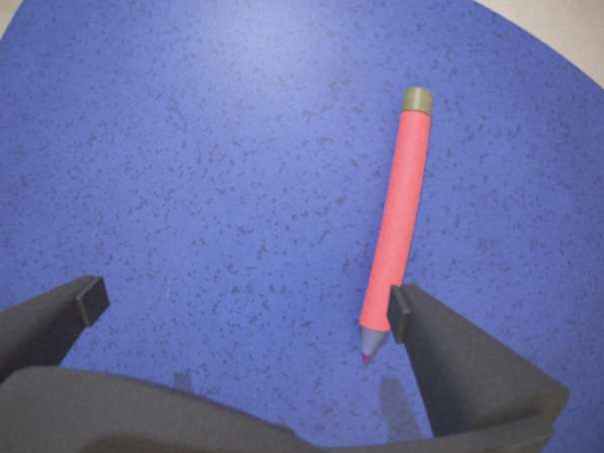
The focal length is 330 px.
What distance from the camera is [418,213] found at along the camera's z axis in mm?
162

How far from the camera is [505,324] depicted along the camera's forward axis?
0.530 ft

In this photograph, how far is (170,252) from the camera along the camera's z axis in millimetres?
163

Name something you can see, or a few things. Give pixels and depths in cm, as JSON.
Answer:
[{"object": "marker", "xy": [397, 215], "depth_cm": 14.7}]

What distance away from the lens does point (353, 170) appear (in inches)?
6.37

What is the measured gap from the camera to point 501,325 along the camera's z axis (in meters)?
0.16

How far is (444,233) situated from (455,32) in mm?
120

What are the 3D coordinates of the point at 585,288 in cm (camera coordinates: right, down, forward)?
(18.7, 4.1, 16.1)

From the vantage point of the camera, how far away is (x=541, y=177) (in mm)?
161

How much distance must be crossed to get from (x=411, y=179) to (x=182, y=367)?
0.501ft

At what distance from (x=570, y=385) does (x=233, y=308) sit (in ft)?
0.77

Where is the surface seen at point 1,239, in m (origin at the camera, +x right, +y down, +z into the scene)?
(-0.207, 0.010, 0.164)

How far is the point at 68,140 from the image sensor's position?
0.16 m

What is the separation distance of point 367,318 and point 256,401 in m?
0.08

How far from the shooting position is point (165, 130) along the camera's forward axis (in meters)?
0.16
